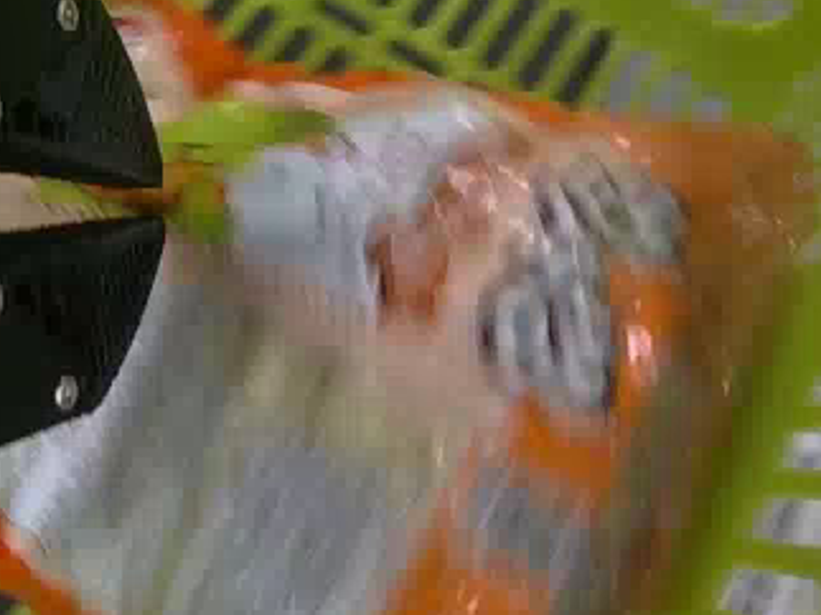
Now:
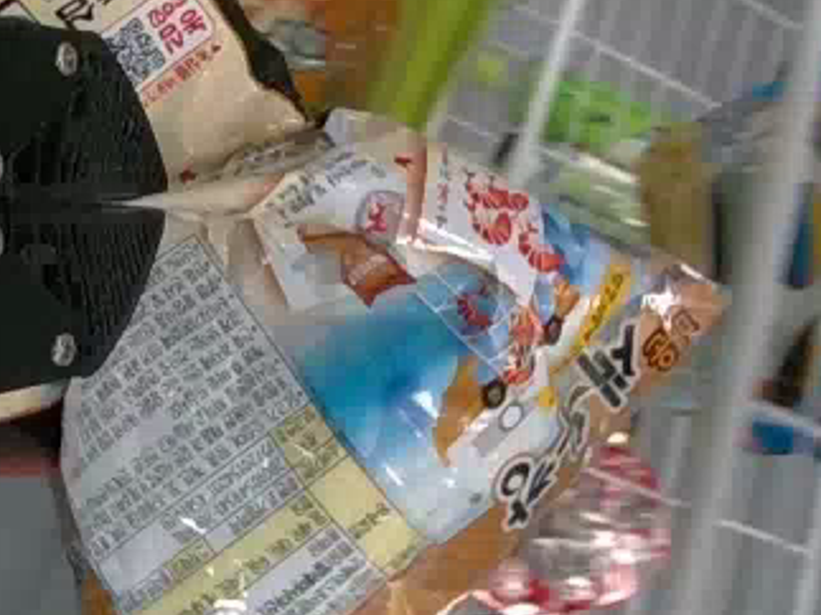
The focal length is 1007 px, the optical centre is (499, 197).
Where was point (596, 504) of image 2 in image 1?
out of view
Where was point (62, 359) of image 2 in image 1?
on the gripper
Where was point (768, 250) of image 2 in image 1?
out of view
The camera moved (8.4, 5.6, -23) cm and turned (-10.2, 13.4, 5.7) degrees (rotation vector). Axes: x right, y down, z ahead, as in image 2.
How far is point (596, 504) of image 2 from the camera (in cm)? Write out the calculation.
Match in image 1: out of view, so can't triangulate
Depth ≈ 61.6 cm
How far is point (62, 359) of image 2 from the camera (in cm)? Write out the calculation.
Match in image 1: it moves with the camera, so can't triangulate
Depth ≈ 14.1 cm
